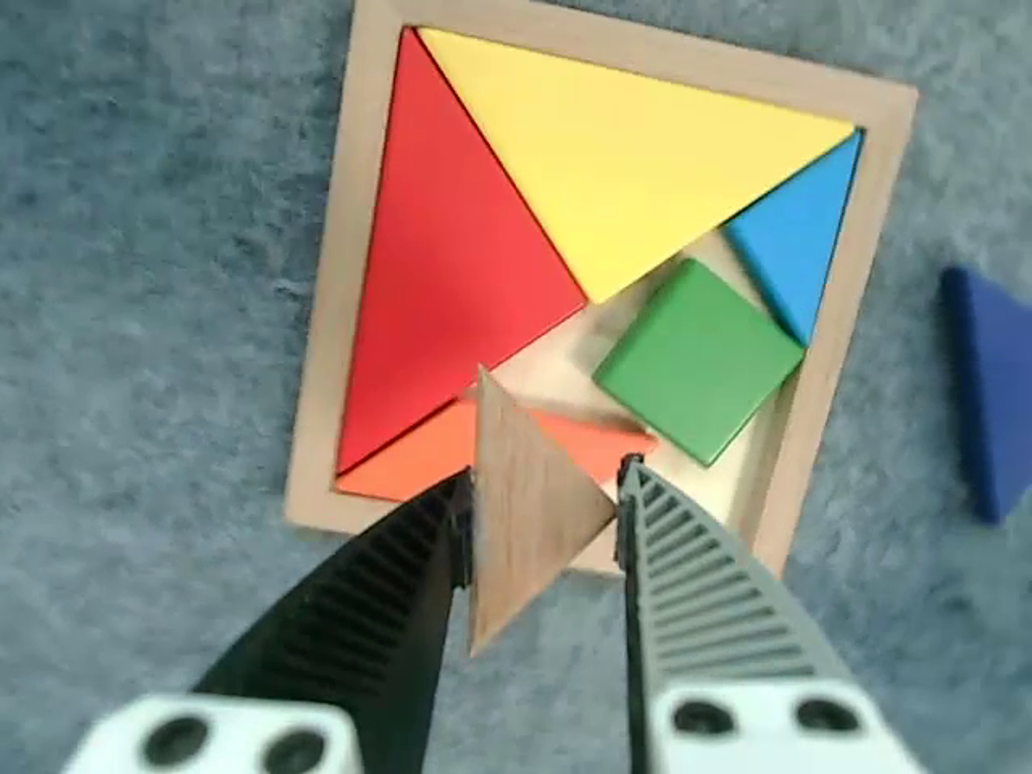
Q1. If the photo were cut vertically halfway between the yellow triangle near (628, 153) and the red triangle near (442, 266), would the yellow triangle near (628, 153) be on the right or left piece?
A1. Right

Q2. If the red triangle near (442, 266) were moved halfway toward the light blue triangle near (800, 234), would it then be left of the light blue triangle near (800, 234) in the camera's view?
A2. Yes

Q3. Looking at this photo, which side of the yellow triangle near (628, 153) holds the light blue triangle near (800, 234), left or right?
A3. Right

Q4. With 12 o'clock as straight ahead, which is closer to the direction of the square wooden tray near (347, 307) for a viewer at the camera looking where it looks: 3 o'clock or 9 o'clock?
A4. 9 o'clock

